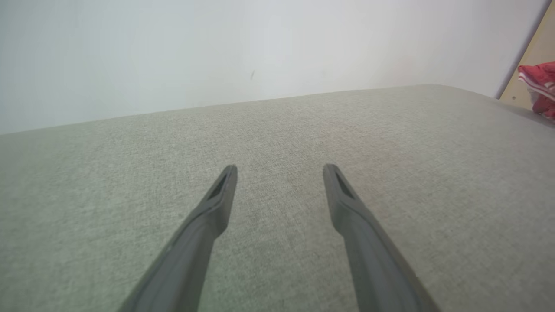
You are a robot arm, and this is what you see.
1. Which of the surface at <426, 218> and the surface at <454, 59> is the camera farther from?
the surface at <454, 59>
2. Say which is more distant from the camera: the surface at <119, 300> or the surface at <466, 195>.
the surface at <466, 195>
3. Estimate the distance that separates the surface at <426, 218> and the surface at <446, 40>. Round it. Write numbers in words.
eighty centimetres
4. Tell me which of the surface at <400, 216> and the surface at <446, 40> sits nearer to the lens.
the surface at <400, 216>
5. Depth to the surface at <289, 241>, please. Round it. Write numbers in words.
eleven centimetres
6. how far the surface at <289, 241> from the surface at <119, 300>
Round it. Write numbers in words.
eight centimetres
